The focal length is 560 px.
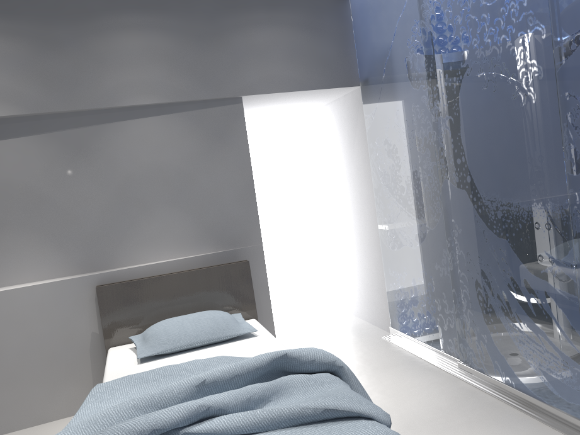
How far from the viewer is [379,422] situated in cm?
198

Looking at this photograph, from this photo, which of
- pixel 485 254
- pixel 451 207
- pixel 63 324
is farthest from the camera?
pixel 63 324

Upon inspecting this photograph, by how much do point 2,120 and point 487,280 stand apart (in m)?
3.20

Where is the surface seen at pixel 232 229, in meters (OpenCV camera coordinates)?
(-0.42, 0.09, 4.12)

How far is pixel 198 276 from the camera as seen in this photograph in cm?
384

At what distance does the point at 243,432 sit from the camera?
1.98 m

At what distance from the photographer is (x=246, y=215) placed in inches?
163

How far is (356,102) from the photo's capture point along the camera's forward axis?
14.8 ft

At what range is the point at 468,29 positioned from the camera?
2905 millimetres

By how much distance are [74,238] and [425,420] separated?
2.54 m

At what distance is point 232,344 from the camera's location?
330 cm

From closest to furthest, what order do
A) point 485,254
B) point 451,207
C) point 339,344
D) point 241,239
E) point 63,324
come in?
point 485,254 → point 451,207 → point 63,324 → point 241,239 → point 339,344

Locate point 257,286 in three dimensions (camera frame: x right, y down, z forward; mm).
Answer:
(-244, 517, 4168)

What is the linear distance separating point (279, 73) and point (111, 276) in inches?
74.4

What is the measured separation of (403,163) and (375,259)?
106 cm

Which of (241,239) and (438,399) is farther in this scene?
(241,239)

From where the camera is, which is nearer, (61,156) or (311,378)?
(311,378)

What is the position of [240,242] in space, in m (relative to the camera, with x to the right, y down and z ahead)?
(-0.37, 0.19, 4.14)

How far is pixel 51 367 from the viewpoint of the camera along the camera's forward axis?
364 cm

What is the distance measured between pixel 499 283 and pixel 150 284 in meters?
2.20

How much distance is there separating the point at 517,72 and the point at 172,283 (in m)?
2.48

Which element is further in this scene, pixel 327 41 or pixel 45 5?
pixel 327 41

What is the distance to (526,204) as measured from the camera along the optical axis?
2670mm
